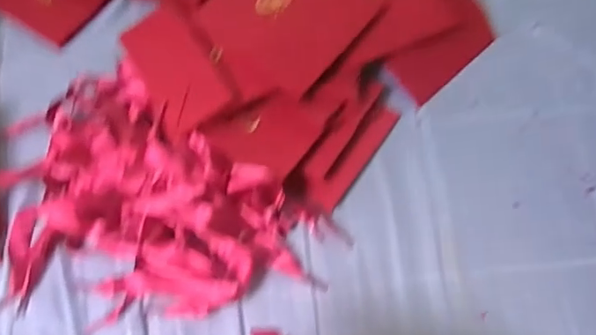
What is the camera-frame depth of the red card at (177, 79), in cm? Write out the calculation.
Edges: (145, 16), (207, 122)
Real span across the view: about 11.8 cm
Apparent span = sqrt((207 - 145)^2 + (122 - 16)^2) = 123 px
Focal length: about 510 px
Distance = focal length * real span / apparent span = 510 * 11.8 / 123 = 48.9 cm
